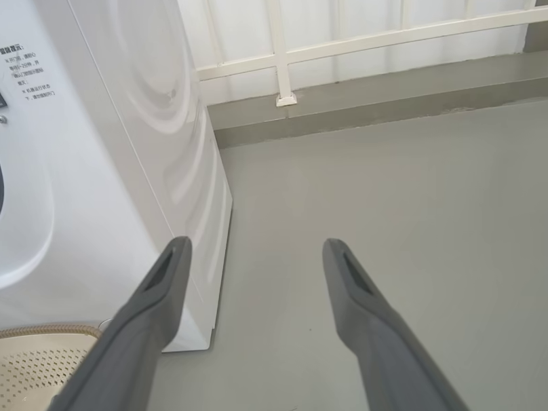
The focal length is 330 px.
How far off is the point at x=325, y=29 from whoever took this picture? about 1.05 m
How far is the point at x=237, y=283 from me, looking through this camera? about 0.66 m
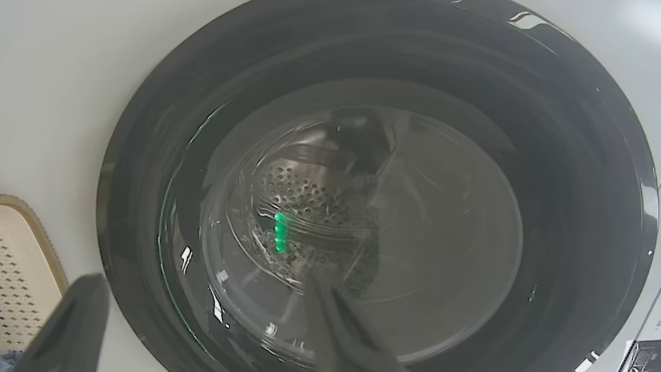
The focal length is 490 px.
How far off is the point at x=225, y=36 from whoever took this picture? about 0.35 m
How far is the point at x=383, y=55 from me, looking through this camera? about 0.37 m
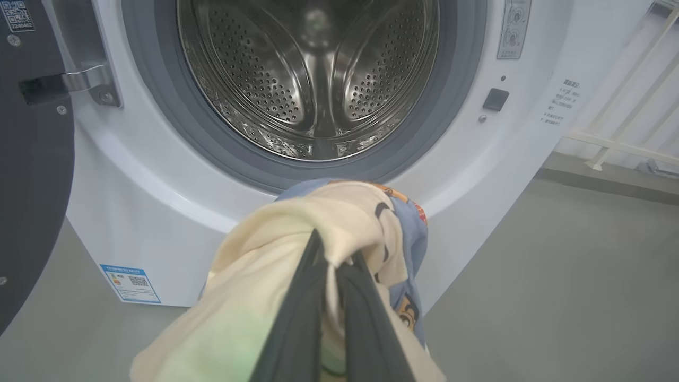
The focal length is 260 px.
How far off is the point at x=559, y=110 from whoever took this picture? about 0.27 m
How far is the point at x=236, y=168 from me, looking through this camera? about 0.30 m
